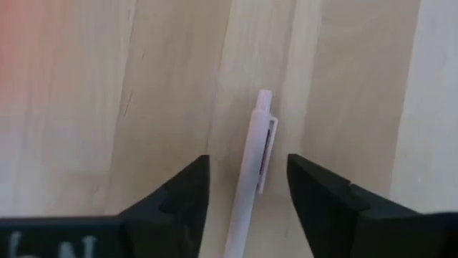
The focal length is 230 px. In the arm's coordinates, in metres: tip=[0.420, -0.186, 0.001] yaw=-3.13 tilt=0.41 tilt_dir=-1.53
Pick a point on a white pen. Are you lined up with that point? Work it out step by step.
White pen: pixel (262, 122)
Where the gripper would land: (248, 168)
Offset right in the picture ≈ 0.007 m
Offset up in the picture ≈ 0.023 m
Picture right, in the arm's axes = (cos(yaw), sin(yaw)) = (cos(-3.13), sin(-3.13)) = (-1.000, -0.012)
Picture up, in the arm's axes = (-sin(yaw), cos(yaw)) = (0.012, -1.000)
Move = offset right × picture right + offset up × picture up = 0.007 × (-1.000, -0.012) + 0.023 × (0.012, -1.000) = (-0.007, -0.023) m
New position = tip + move = (0.420, -0.186) + (-0.007, -0.023) = (0.413, -0.209) m
Length of the move = √((-0.007)² + (-0.023)²) = 0.024 m
Lined up (within 0.02 m)? 0.024 ≥ 0.02, so no
